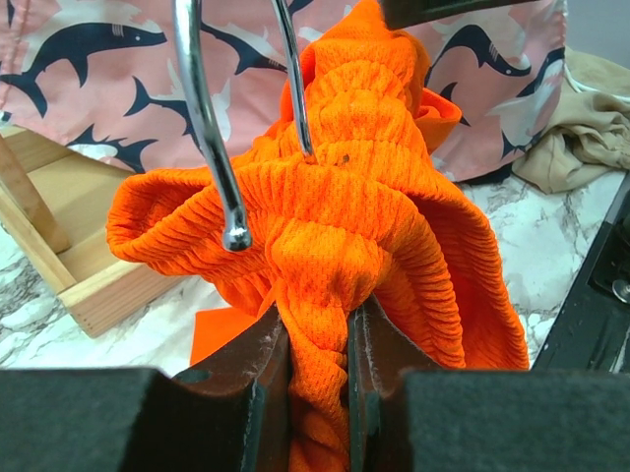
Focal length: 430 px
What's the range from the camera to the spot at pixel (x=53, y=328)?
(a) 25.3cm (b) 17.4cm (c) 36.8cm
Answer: c
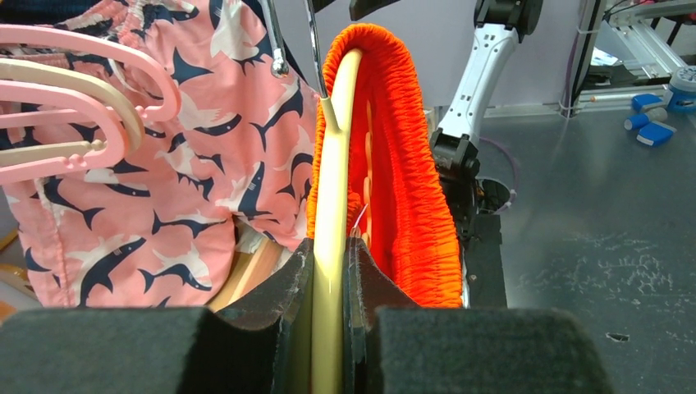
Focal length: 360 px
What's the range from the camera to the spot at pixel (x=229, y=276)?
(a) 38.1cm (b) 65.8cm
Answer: b
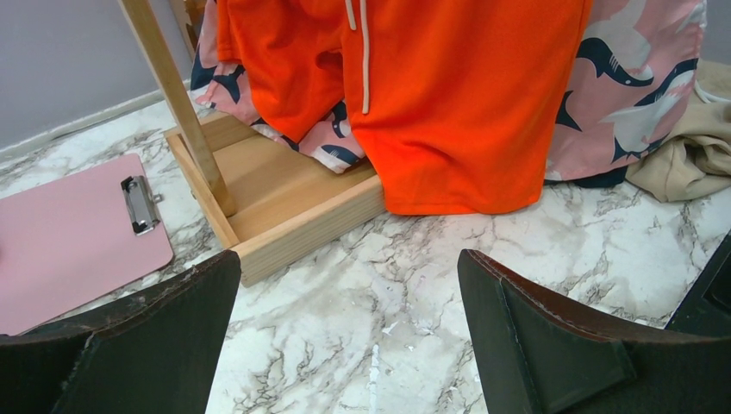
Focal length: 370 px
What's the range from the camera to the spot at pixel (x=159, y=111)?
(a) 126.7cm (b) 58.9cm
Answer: b
